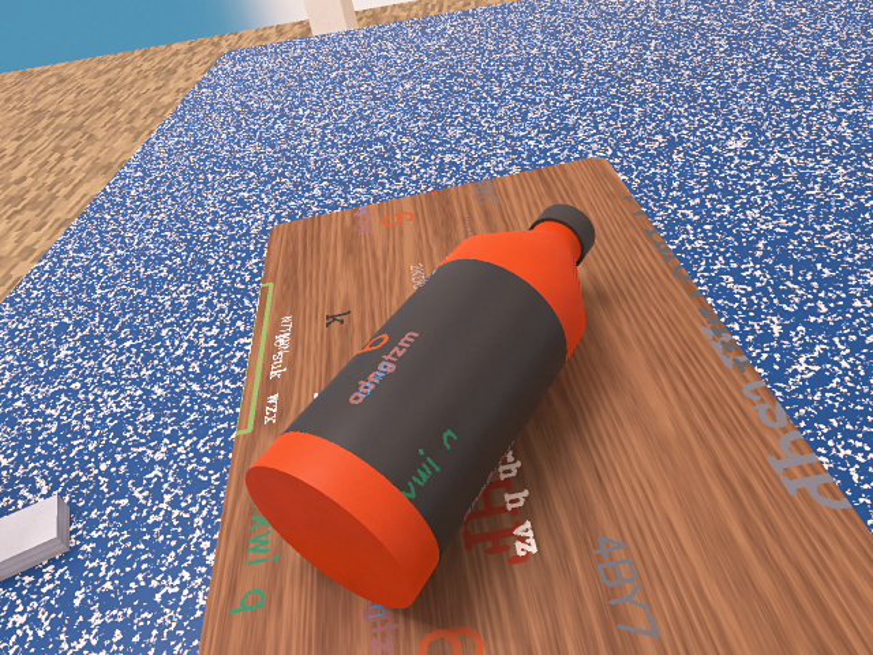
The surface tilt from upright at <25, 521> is 90°.
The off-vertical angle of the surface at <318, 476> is 79°.
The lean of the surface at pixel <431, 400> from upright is 58°.
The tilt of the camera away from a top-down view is 51°.
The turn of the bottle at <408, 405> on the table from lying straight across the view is 58°.
